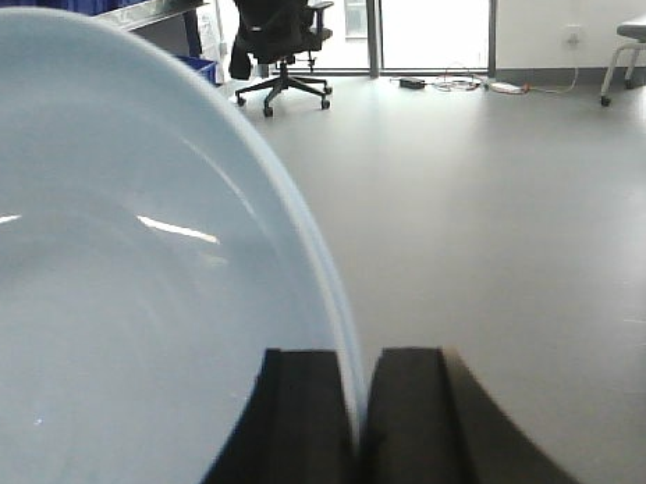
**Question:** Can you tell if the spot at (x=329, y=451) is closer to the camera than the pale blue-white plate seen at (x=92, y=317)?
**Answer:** Yes

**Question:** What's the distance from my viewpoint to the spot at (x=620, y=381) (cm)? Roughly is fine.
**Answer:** The spot at (x=620, y=381) sits about 166 cm away.

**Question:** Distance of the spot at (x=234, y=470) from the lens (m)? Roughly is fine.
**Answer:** Close to 0.09 m.

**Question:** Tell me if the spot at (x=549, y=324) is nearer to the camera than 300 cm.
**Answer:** Yes

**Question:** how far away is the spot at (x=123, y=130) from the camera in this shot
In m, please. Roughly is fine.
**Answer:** That's 0.16 m.

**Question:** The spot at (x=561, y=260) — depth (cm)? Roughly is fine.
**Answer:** It's about 222 cm away.

